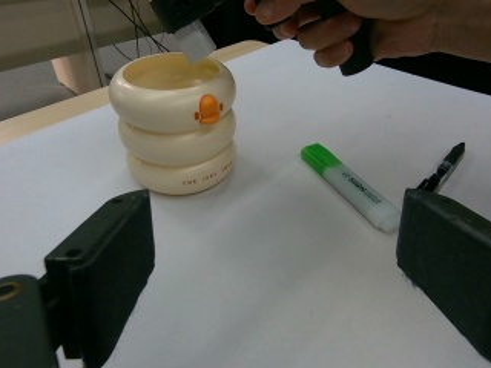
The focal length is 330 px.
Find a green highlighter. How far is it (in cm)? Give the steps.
Position in the image: (350, 186)
Endpoints: (343, 197), (360, 177)
Apparent size = sqrt((360 - 343)^2 + (197 - 177)^2) = 26 px
Physical size ≈ 2.5 cm
Depth = focal length * physical size / apparent size = 330 * 2.5 / 26 = 31.7 cm
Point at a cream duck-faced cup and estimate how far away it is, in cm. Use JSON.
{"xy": [175, 121], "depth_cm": 24.8}
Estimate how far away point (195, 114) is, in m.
0.247
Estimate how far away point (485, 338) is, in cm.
7.0
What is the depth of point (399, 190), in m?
0.315
